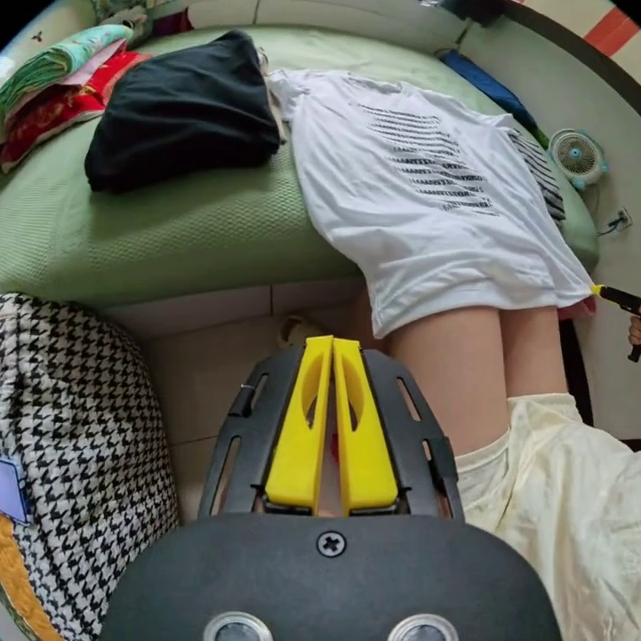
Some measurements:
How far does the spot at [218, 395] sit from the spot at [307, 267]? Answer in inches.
19.6 inches
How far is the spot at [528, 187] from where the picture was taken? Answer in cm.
46.3 centimetres
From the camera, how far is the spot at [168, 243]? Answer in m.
0.333 metres
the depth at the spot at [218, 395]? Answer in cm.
69.8 centimetres
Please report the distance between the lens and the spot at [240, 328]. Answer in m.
0.774 metres
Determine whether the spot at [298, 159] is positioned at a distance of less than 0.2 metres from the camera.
No
